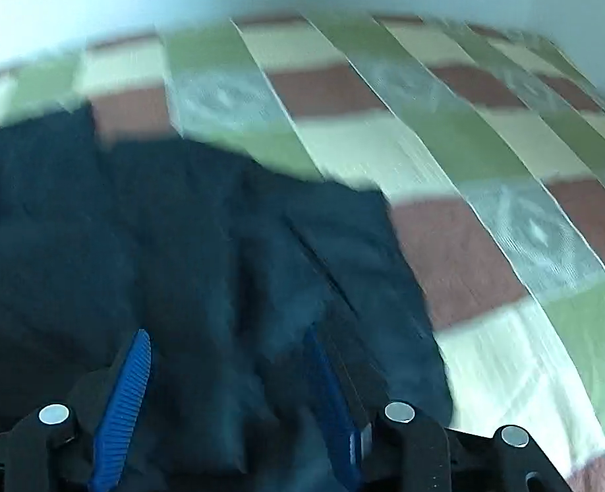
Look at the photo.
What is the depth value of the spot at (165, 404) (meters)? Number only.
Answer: 0.157
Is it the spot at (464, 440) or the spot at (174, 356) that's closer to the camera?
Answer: spot at (464, 440)
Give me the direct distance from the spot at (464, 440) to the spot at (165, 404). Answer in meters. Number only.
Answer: 0.126
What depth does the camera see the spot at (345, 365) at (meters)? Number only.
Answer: 0.094
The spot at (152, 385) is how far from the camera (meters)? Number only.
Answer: 0.160
